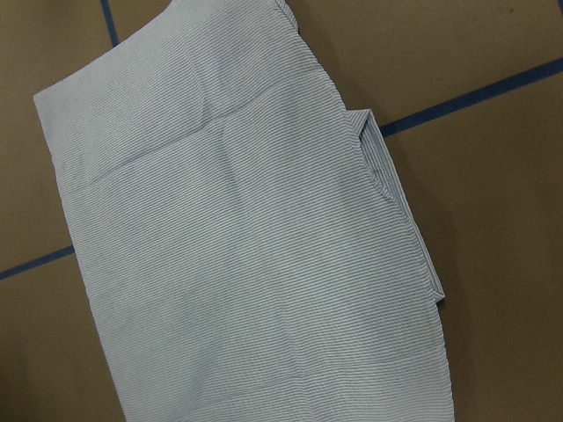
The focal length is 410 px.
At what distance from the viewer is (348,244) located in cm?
35.3

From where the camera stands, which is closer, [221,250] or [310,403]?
[310,403]

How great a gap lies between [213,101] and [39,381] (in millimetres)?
430

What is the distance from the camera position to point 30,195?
518mm

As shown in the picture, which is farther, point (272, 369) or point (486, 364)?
point (272, 369)

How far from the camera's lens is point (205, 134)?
0.411 meters

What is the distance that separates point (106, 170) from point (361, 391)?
354 millimetres

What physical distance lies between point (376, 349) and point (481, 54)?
25.0cm

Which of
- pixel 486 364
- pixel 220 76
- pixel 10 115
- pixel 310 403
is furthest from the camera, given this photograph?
pixel 10 115

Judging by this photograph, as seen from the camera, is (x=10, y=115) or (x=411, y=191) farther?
(x=10, y=115)

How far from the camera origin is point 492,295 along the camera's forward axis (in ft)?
1.036

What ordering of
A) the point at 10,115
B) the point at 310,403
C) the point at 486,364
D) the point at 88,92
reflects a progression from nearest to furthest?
the point at 486,364, the point at 310,403, the point at 88,92, the point at 10,115

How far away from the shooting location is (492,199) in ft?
1.029

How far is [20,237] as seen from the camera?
528 mm

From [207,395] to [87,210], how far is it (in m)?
0.250

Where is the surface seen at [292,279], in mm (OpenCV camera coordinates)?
(9, 64, 373)

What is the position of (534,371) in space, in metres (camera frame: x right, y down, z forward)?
(0.190, 0.123, 0.306)

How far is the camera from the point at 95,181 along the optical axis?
1.545 ft

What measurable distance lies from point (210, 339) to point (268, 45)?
294mm

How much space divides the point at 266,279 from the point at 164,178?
0.512ft

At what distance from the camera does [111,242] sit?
46.3cm

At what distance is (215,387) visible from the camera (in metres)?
0.411

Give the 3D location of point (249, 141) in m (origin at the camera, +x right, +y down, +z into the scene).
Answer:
(-0.032, -0.066, 0.390)
